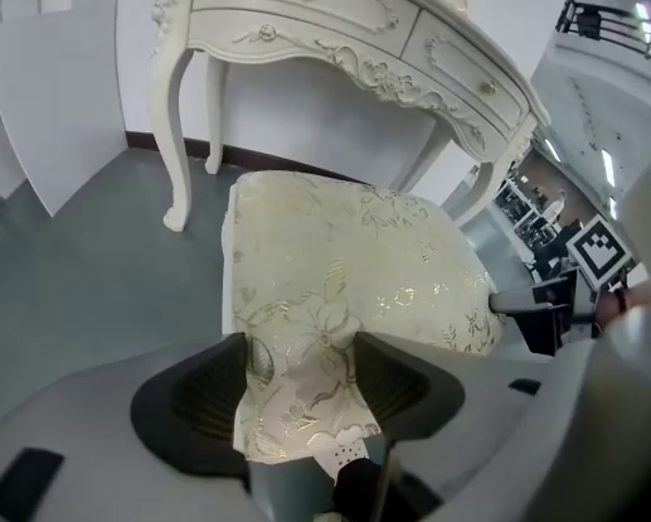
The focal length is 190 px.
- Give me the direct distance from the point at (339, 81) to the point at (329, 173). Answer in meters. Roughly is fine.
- 0.38 meters
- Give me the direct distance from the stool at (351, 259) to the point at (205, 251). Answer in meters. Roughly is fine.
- 0.54 meters
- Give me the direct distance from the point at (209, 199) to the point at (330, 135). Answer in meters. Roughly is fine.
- 0.55 meters
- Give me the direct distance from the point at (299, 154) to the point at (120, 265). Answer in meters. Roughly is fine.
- 0.78 meters
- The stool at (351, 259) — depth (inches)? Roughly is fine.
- 5 inches
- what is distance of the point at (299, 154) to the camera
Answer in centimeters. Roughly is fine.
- 73 centimeters
